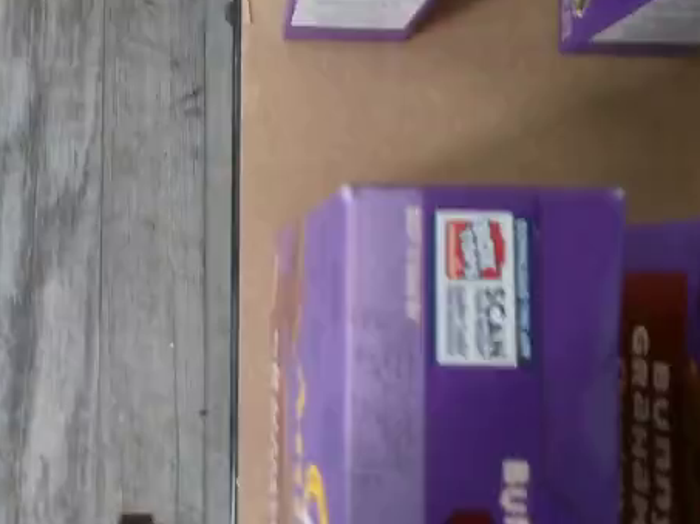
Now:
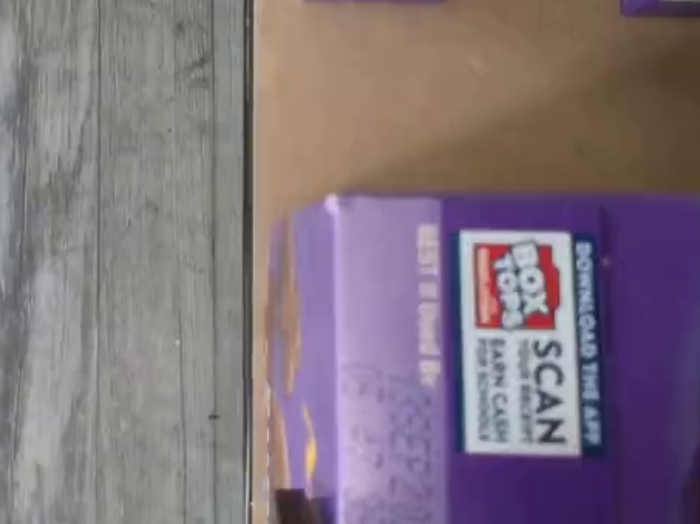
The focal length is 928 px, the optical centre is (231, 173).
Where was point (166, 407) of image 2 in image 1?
[160, 404]
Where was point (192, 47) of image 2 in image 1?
[186, 80]
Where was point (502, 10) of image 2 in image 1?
[456, 50]
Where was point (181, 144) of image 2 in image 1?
[176, 168]
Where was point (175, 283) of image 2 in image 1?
[169, 292]
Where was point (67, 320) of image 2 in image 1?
[72, 326]
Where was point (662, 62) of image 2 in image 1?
[593, 96]
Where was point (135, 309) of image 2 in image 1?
[133, 316]
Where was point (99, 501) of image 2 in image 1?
[100, 490]
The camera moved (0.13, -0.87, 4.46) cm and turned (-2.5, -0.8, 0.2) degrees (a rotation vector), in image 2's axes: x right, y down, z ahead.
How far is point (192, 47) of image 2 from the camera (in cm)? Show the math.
Match in image 1: (186, 80)
Lens distortion: small
With the camera's turn undone = (186, 80) rotated by (2.5, 0.8, -0.2) degrees = (198, 39)
Disparity in y = 39 - 47 = -8 px, too small to triangulate
Depth ≈ 38.3 cm
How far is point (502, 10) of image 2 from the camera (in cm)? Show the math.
Match in image 1: (456, 50)
Lens distortion: small
With the camera's turn undone = (456, 50) rotated by (2.5, 0.8, -0.2) degrees = (471, 7)
Disparity in x = 471 - 502 = -31 px
Pixels from centre = 471 - 231 = 240 px
Depth = (focal length · move right - pixels from centre · move ahead) / disparity = (928 · 0.13 - 240 · 4.46) / (-31) = (120.64 - 1070.4) / (-31) = -949.76 / (-31) = 30.6 cm
